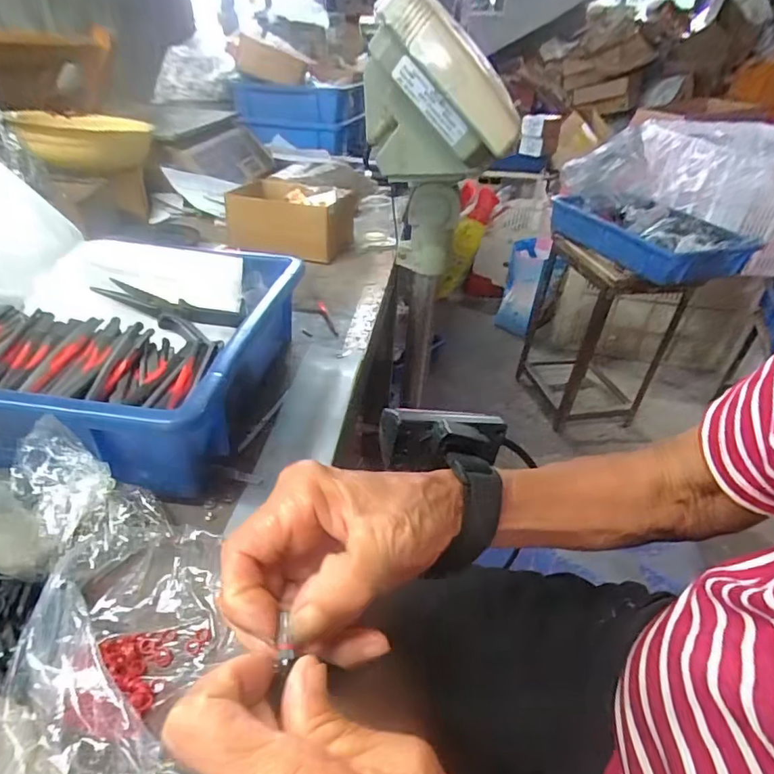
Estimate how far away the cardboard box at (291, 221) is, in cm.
70.4
